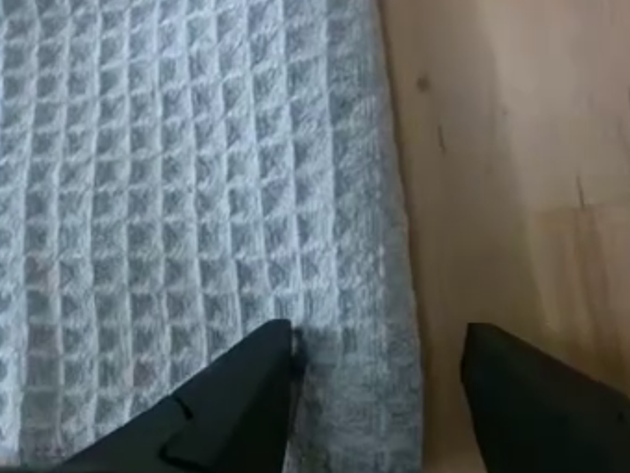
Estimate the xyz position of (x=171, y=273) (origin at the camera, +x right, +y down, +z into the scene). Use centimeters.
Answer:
(-2.7, 0.7, 11.6)

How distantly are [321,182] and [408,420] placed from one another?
1.69 inches

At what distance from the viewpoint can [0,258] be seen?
0.406 feet

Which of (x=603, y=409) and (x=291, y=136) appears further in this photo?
(x=291, y=136)

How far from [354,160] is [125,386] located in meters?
0.061

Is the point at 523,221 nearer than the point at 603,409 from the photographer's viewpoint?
No

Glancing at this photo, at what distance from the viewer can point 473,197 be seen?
0.108m

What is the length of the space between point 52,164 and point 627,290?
112 millimetres

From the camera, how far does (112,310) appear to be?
0.387 feet

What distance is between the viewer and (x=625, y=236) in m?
0.099

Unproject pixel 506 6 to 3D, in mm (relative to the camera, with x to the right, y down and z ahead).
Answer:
(35, -42, 108)

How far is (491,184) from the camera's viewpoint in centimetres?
10.7

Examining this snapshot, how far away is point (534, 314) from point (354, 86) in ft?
0.167

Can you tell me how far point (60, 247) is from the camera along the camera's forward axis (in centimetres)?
12.1

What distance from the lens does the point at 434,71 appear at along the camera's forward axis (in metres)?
0.112

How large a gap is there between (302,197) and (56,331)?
56 millimetres

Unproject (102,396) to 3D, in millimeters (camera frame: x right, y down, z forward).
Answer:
(-41, 31, 116)

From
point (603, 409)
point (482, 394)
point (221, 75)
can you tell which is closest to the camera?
point (603, 409)

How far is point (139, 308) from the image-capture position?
4.59 inches

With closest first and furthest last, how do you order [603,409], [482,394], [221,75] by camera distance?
[603,409] → [482,394] → [221,75]

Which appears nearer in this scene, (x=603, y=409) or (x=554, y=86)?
(x=603, y=409)

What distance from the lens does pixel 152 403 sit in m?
0.113
